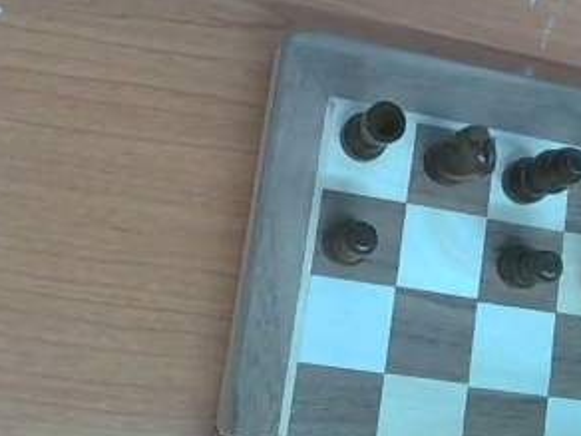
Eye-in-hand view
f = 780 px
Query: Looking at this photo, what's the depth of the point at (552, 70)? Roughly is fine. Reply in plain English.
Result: The distance between the lens and the point at (552, 70) is 12 inches.
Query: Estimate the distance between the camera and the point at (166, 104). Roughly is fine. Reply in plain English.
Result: The depth of the point at (166, 104) is 11 inches.
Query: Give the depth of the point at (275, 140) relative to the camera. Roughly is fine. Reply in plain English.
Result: The z-distance from the camera to the point at (275, 140) is 11 inches.
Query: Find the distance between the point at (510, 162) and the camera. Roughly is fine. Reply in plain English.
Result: The point at (510, 162) lies at roughly 11 inches from the camera.
